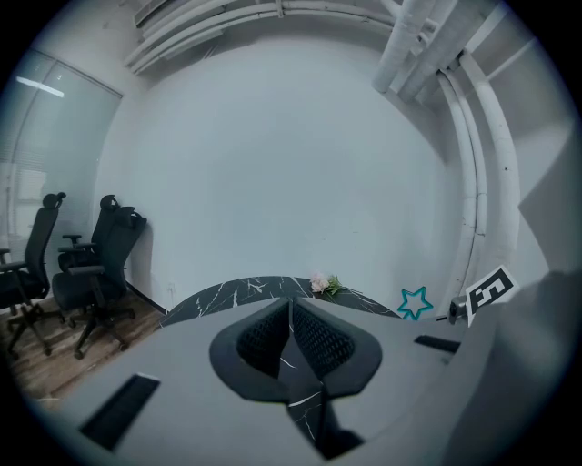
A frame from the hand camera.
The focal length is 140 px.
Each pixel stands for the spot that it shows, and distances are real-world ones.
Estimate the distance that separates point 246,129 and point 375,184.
~83.2 cm
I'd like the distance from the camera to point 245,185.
~74.0 cm
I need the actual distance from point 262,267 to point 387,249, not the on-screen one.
~74.3 cm
